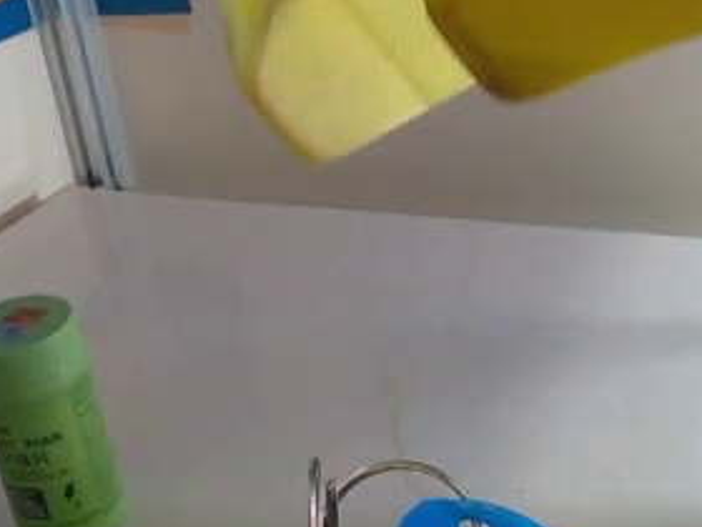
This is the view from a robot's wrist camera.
From the viewpoint of this photo, point (206, 89) is 0.836 m away.
From point (409, 176) to point (239, 279) it is 0.201 m.
The distance from the camera to point (297, 23) is 0.117 m.
Measured from the camera, point (239, 279) is 0.651 m away.
Along the camera's viewing axis, point (475, 382) is 0.518 m out.
